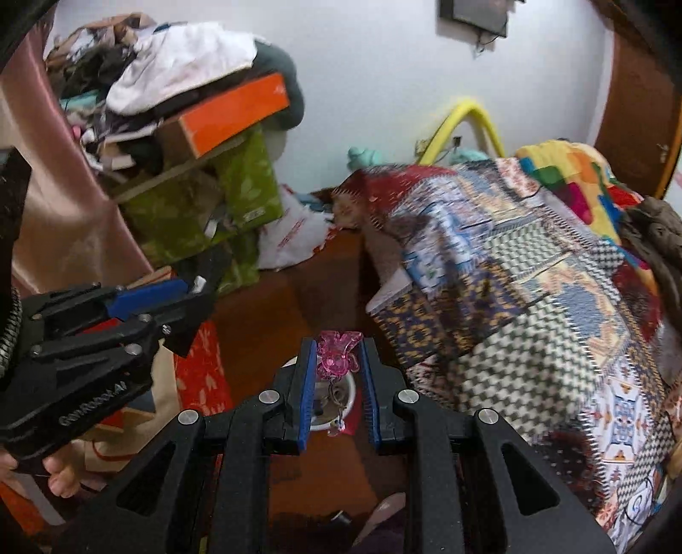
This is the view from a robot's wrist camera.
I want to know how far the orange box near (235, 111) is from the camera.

About 40.7 centimetres from the camera.

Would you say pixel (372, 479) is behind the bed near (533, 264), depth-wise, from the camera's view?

yes

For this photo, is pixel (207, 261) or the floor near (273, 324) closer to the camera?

Pretty sure it's pixel (207, 261).

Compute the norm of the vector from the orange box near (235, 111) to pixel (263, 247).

Best guess: 60.1 centimetres.

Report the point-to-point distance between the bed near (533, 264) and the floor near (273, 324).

They're about 77.2 centimetres apart.

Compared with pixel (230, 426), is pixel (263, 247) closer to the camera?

no

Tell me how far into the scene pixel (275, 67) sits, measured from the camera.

It's about 50.7 centimetres away.

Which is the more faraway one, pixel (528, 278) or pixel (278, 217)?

Pixel (278, 217) is deeper.

